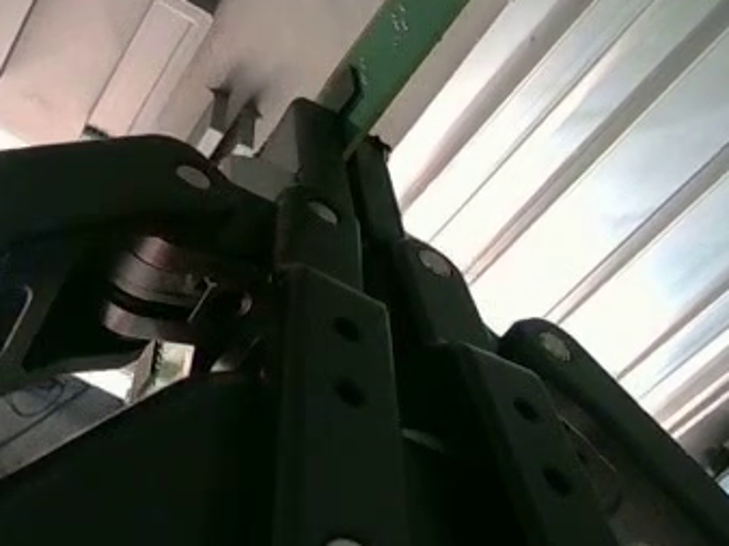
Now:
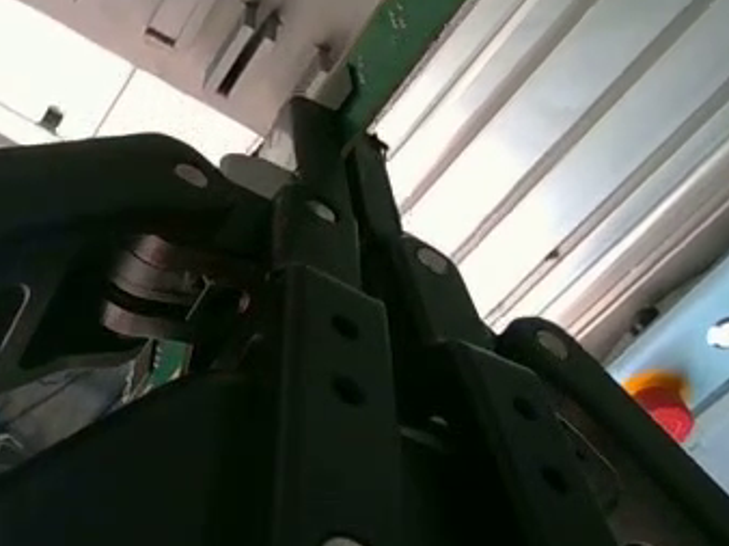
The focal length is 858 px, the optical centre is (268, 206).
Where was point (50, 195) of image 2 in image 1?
on the gripper
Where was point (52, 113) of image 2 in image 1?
out of view
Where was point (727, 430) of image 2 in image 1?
out of view
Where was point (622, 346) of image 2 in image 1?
hidden
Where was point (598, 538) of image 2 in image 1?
on the gripper
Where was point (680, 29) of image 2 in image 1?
out of view
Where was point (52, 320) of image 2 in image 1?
on the gripper
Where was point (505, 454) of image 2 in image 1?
on the gripper
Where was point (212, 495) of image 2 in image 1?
on the gripper
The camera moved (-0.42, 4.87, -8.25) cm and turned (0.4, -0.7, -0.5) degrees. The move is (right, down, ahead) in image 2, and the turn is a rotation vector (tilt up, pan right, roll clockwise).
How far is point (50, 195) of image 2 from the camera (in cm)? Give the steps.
Same point in image 1: it moves with the camera, so can't triangulate
Depth ≈ 10.0 cm
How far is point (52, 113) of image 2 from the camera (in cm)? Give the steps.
Same point in image 1: out of view, so can't triangulate
Depth ≈ 39.1 cm
